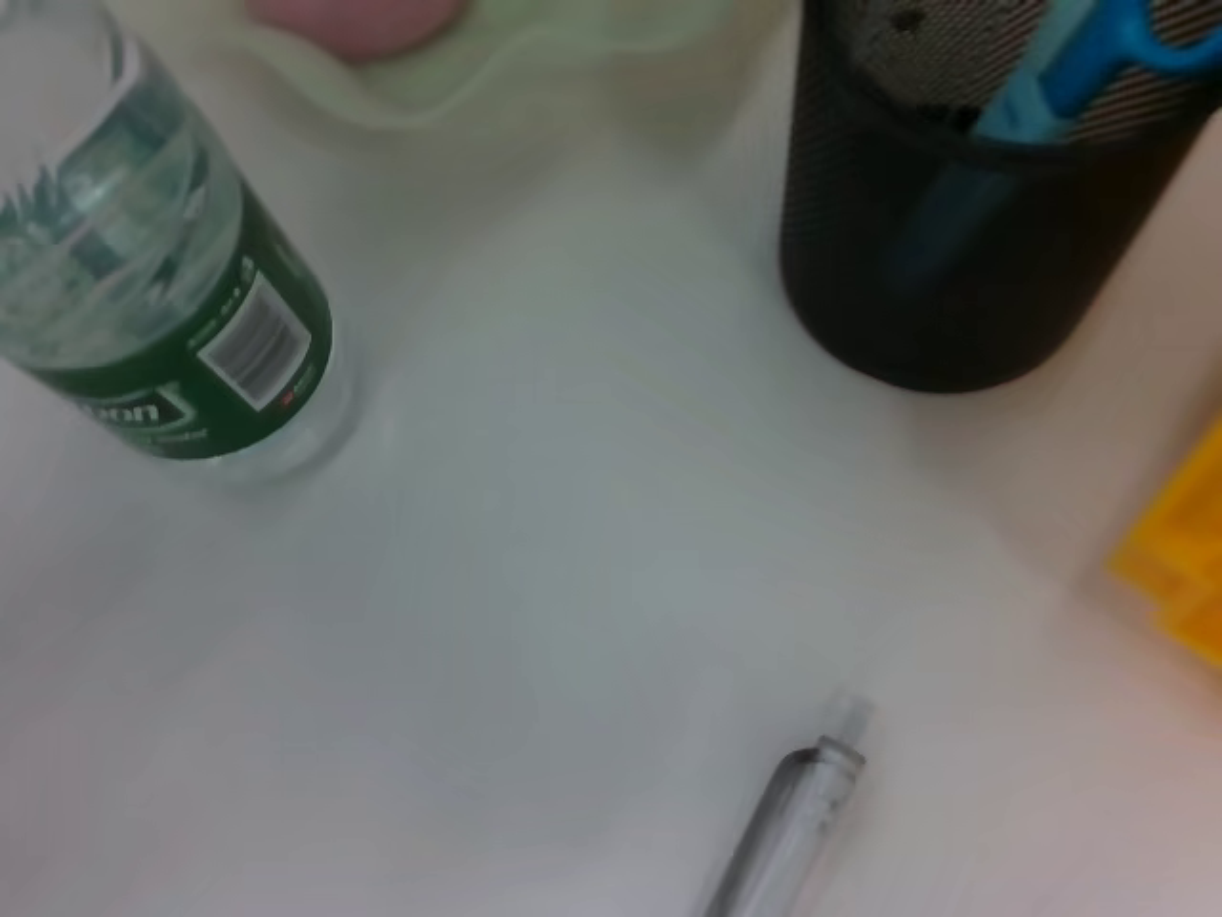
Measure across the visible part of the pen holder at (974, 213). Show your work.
Physical size ≈ 7.3 cm
Edges: (789, 177), (1148, 213)
Size in pixels = sqrt((1148 - 789)^2 + (213 - 177)^2) = 361 px
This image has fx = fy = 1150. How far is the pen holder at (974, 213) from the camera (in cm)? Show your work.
Distance from the camera = focal length * physical size / size in pixels = 1150 * 7.3 / 361 = 23.3 cm
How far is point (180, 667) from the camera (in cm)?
27.3
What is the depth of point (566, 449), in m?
0.286
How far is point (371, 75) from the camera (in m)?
0.325
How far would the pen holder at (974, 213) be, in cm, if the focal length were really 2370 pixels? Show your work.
Distance from the camera = focal length * physical size / size in pixels = 2370 * 7.3 / 361 = 47.9 cm
